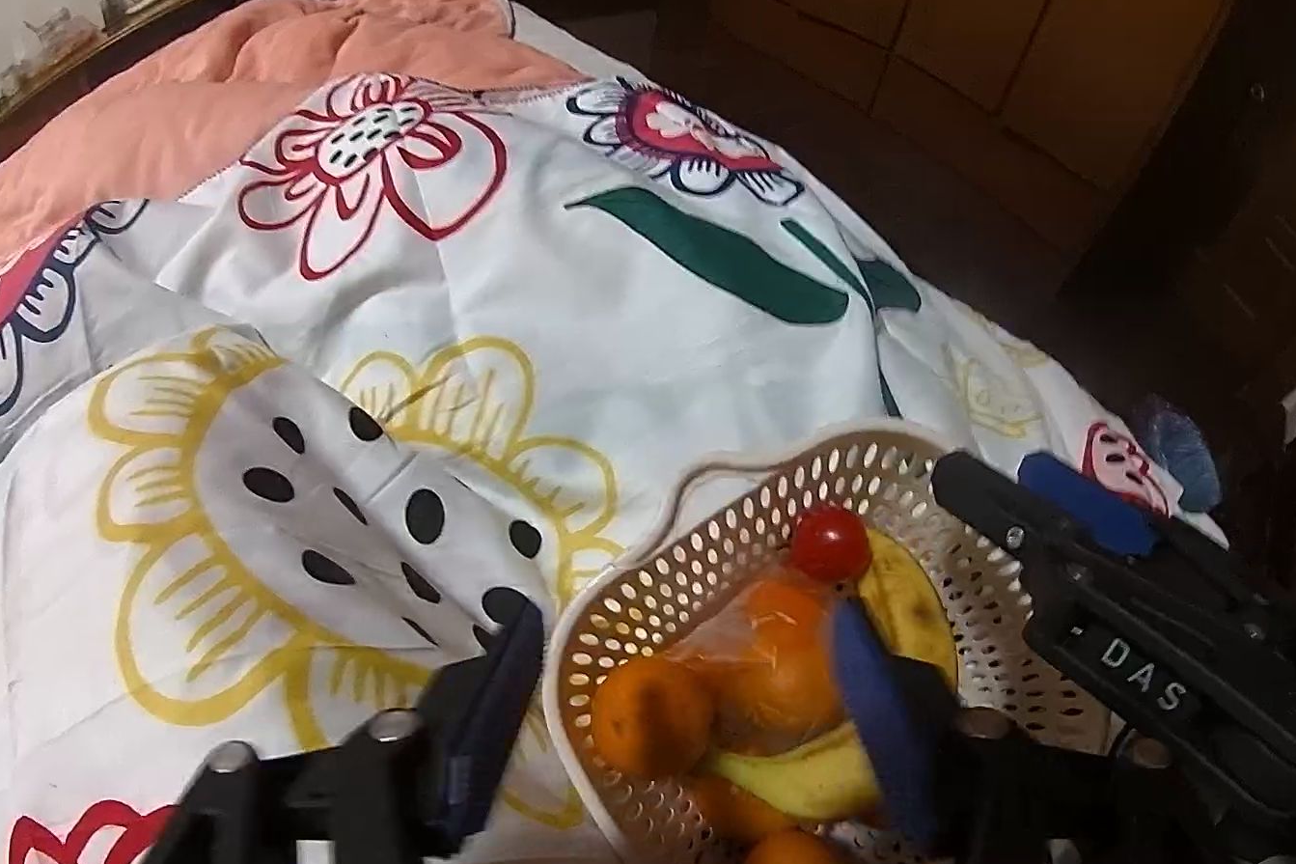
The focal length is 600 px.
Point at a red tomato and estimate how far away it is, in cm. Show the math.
Pixel: (832, 548)
Endpoints: (791, 543), (868, 543)
Span in pixels = 868 - 791 = 77 px
Actual span ≈ 2.9 cm
Distance from the camera = focal length * actual span / span in pixels = 600 * 2.9 / 77 = 22.6 cm
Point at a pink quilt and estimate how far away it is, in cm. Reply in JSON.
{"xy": [419, 25], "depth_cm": 55.5}
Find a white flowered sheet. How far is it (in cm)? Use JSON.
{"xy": [258, 443], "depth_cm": 16.9}
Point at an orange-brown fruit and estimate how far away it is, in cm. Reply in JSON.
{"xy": [649, 722], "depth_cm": 16.2}
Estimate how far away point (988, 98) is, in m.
1.202
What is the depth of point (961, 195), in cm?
144.7
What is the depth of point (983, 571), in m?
0.196
